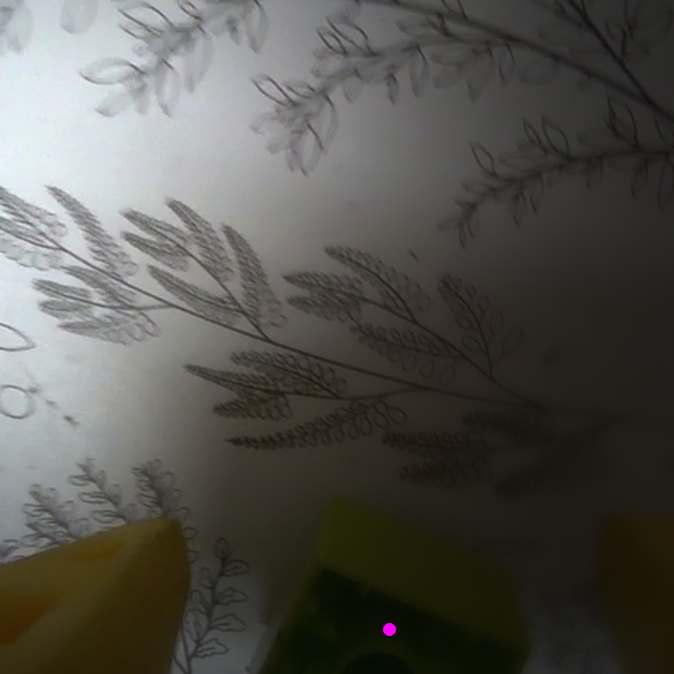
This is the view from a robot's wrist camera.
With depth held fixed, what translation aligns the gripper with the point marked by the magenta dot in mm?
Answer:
1 mm left; 7 mm down.
